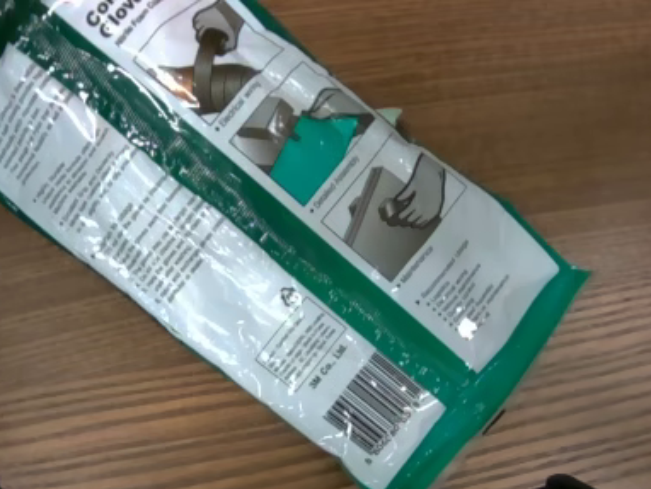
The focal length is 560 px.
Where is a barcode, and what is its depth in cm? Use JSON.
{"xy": [382, 397], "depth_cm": 23.2}
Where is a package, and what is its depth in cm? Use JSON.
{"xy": [144, 118], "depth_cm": 21.3}
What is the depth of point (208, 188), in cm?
21.6
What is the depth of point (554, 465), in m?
0.277
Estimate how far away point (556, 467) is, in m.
0.277
